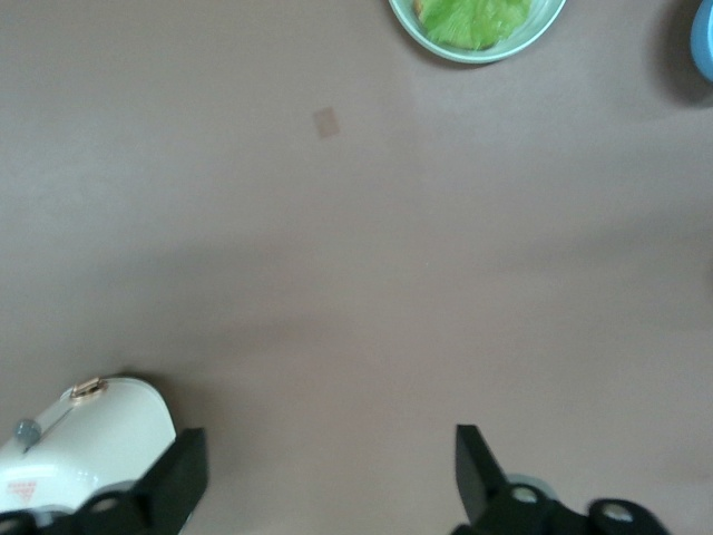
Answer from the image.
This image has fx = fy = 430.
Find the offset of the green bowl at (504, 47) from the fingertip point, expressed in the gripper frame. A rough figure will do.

6 in to the right, 11 in up, 12 in forward

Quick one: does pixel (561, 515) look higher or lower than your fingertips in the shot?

lower

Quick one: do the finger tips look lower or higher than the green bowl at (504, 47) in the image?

lower

